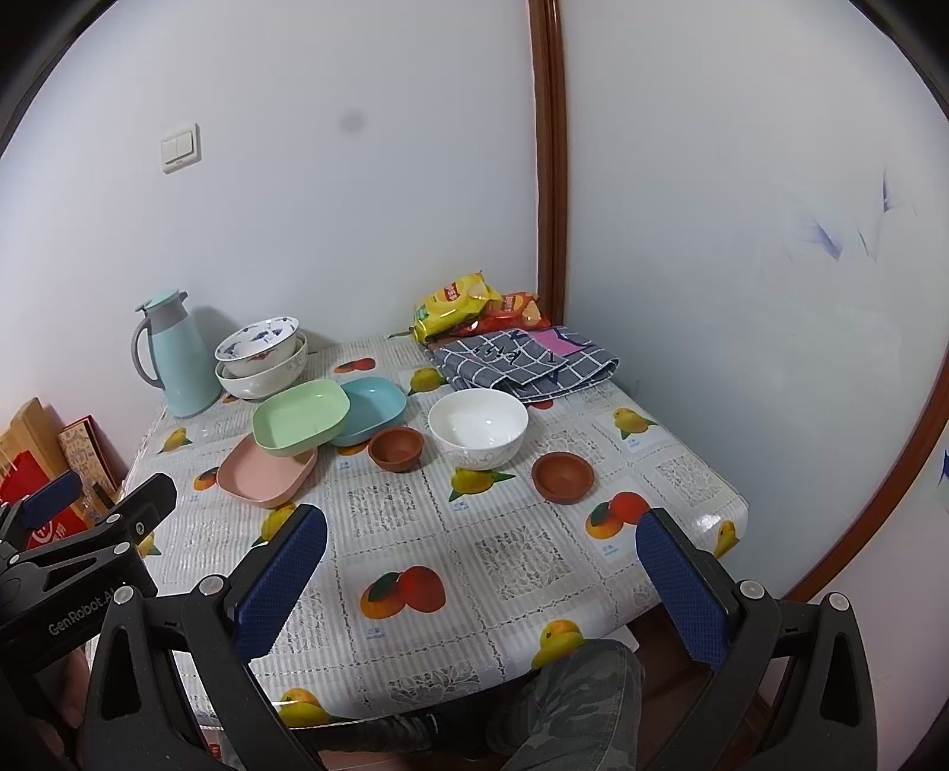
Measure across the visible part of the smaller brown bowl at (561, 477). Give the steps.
Real span ~ 7.1 cm
Edge pixels: (532, 478), (594, 478)
Span in the image = 594 - 532 = 62 px
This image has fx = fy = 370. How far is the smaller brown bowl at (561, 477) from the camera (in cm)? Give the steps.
Depth = focal length * real span / span in the image = 370 * 7.1 / 62 = 42.4 cm
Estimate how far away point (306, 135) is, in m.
0.505
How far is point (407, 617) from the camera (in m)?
0.291
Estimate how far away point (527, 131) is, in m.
0.670
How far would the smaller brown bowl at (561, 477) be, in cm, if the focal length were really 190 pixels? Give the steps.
Depth = focal length * real span / span in the image = 190 * 7.1 / 62 = 21.8 cm
